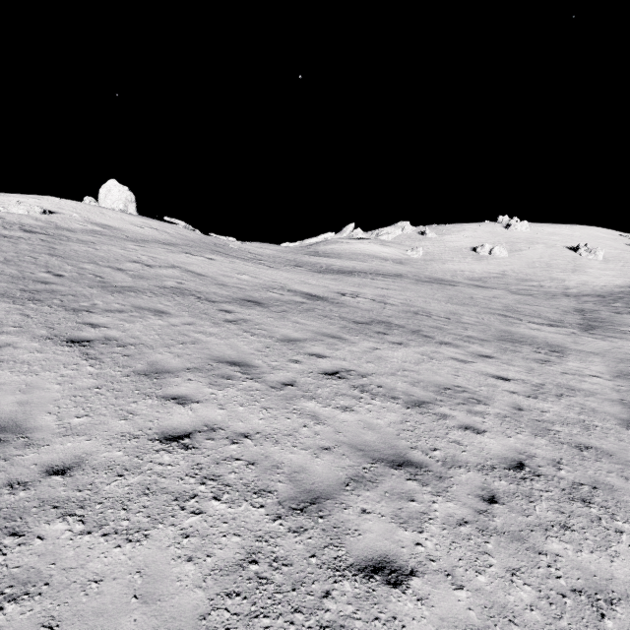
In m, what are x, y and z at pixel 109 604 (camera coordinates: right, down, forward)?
(-1.75, 2.47, 2.68)

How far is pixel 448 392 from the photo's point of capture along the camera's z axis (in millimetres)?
8203

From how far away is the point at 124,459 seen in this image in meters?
4.20

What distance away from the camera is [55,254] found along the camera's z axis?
1434cm

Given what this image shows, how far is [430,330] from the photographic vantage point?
45.6 feet

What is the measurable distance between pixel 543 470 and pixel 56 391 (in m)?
8.62

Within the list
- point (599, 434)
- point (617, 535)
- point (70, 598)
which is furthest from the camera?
point (599, 434)

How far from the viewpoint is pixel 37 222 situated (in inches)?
856

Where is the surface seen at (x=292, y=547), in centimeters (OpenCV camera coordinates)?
(-24, 256, 346)

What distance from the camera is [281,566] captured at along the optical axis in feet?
10.7

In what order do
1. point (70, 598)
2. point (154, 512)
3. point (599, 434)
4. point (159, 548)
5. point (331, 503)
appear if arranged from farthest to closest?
1. point (599, 434)
2. point (331, 503)
3. point (154, 512)
4. point (159, 548)
5. point (70, 598)

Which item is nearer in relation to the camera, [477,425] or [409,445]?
[409,445]

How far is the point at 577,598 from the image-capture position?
11.4 ft

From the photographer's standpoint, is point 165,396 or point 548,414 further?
point 548,414

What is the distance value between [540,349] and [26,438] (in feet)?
55.6

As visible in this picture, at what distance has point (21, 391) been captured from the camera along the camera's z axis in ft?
16.8

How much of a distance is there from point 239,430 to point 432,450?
11.3 feet

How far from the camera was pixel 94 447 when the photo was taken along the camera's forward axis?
4.29 m

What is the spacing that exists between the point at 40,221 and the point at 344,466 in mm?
27772

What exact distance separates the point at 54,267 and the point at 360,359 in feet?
40.5

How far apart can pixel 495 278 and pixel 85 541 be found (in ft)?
228

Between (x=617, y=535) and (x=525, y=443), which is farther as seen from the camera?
(x=525, y=443)

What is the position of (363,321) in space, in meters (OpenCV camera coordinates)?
(2.06, 0.27, 13.34)
